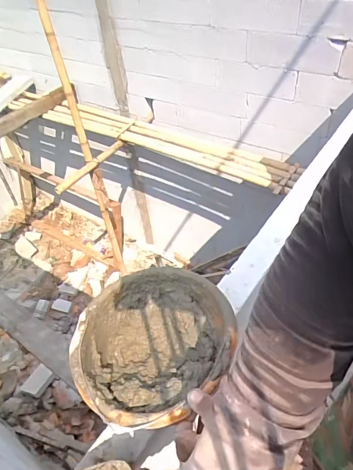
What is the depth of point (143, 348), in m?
0.533
